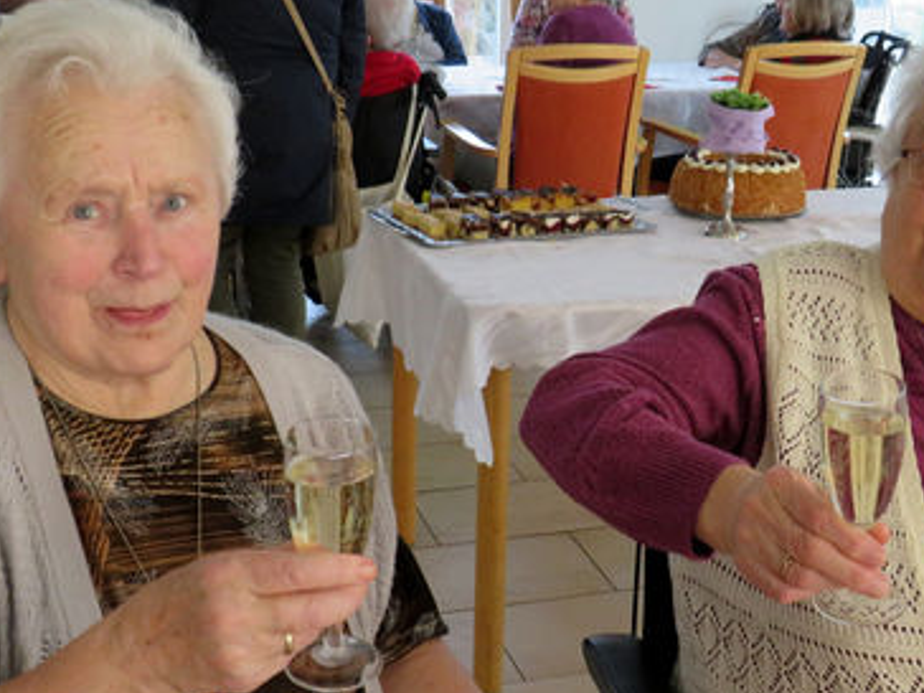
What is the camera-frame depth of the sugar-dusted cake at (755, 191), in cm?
285.0
